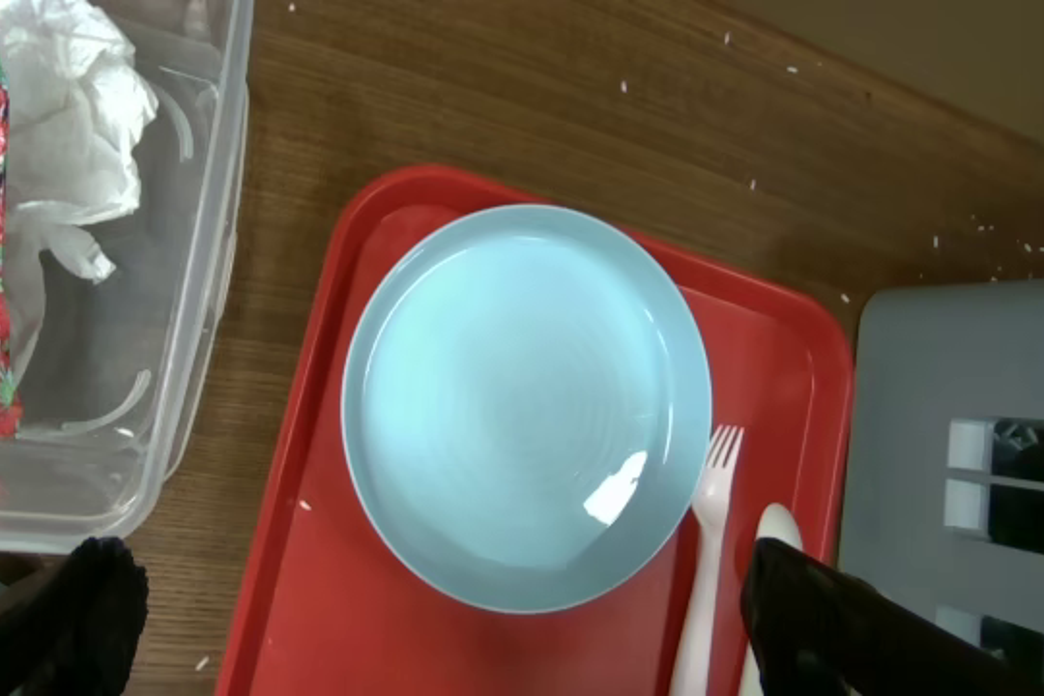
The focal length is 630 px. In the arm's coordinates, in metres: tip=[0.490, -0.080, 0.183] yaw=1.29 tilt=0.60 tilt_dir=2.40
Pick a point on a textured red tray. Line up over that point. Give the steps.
Textured red tray: at (385, 242)
Where the gripper would land: (315, 455)
Gap right in the picture ≈ 0.029 m
Gap up in the picture ≈ 0.097 m
Picture right, in the arm's axes = (cos(yaw), sin(yaw)) = (cos(1.29), sin(1.29)) = (0.277, 0.961)
Picture up, in the arm's axes = (-sin(yaw), cos(yaw)) = (-0.961, 0.277)
Move = gap right × picture right + gap up × picture up = 0.029 × (0.277, 0.961) + 0.097 × (-0.961, 0.277) = (-0.085, 0.055) m
Target = tip + move = (0.490, -0.080) + (-0.085, 0.055) = (0.405, -0.025) m
Length of the move = √((-0.085)² + 0.055²) = 0.101 m
Lined up to begin with (within 0.02 m)? 0.101 ≥ 0.02, so no
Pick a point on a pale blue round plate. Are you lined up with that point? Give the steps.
Pale blue round plate: at (524, 403)
Where the gripper would land: (315, 455)
Gap right in the picture ≈ 0.098 m
Gap up in the picture ≈ 0.024 m
Picture right, in the arm's axes = (cos(yaw), sin(yaw)) = (cos(1.29), sin(1.29)) = (0.277, 0.961)
Picture up, in the arm's axes = (-sin(yaw), cos(yaw)) = (-0.961, 0.277)
Move = gap right × picture right + gap up × picture up = 0.098 × (0.277, 0.961) + 0.024 × (-0.961, 0.277) = (0.004, 0.101) m
Target = tip + move = (0.490, -0.080) + (0.004, 0.101) = (0.494, 0.021) m
Length of the move = √(0.004² + 0.101²) = 0.101 m
Lined up (within 0.02 m)? 0.101 ≥ 0.02, so no
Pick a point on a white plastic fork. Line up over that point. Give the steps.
White plastic fork: at (714, 507)
Where the gripper would land: (315, 455)
Gap right in the picture ≈ 0.205 m
Gap up in the picture ≈ -0.030 m
Picture right, in the arm's axes = (cos(yaw), sin(yaw)) = (cos(1.29), sin(1.29)) = (0.277, 0.961)
Picture up, in the arm's axes = (-sin(yaw), cos(yaw)) = (-0.961, 0.277)
Move = gap right × picture right + gap up × picture up = 0.205 × (0.277, 0.961) + (-0.030) × (-0.961, 0.277) = (0.086, 0.189) m
Target = tip + move = (0.490, -0.080) + (0.086, 0.189) = (0.576, 0.109) m
Length of the move = √(0.086² + 0.189²) = 0.208 m
Lined up to begin with (within 0.02 m)? 0.208 ≥ 0.02, so no
